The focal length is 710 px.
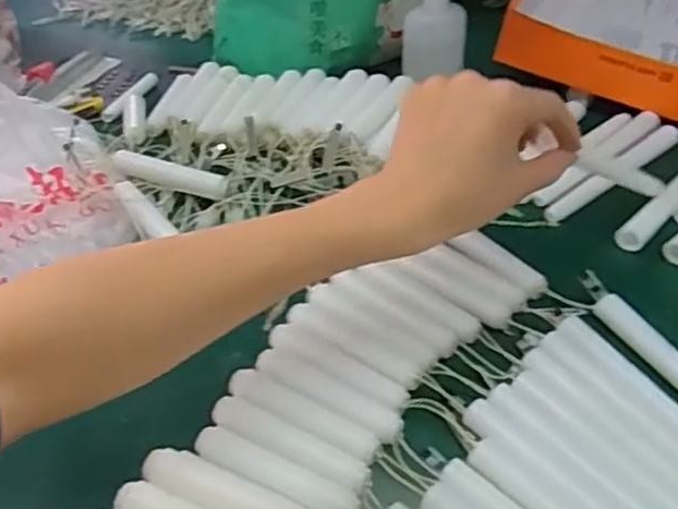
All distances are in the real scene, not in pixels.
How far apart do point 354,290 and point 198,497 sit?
167 millimetres

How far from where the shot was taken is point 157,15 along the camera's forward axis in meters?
0.852

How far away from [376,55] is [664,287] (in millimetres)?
346

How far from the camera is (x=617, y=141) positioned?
1.892 feet

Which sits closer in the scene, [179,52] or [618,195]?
[618,195]

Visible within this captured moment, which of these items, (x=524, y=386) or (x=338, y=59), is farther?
(x=338, y=59)

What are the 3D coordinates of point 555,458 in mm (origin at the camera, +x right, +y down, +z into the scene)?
(109, 103, 374)

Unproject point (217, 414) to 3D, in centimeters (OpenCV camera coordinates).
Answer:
(-6.7, 8.8, 39.6)

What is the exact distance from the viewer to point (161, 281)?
0.327 meters

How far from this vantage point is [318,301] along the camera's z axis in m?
0.453

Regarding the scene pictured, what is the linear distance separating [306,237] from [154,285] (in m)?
0.078

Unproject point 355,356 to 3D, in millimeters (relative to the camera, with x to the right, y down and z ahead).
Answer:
(9, 59, 422)

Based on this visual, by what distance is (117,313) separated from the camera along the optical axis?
0.315 meters

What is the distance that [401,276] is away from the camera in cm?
46.4

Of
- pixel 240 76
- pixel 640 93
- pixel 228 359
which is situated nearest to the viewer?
pixel 228 359

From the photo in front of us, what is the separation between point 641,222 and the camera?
0.504 meters

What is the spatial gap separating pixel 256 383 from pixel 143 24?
59.4cm

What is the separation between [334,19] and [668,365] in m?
0.403

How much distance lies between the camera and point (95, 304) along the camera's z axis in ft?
1.023

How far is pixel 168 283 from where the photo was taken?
1.077ft

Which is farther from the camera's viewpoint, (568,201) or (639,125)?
(639,125)

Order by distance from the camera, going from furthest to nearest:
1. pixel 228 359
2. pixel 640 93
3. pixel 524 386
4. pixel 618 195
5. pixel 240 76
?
pixel 240 76 > pixel 640 93 > pixel 618 195 > pixel 228 359 > pixel 524 386

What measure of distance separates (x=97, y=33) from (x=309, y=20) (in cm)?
34.3
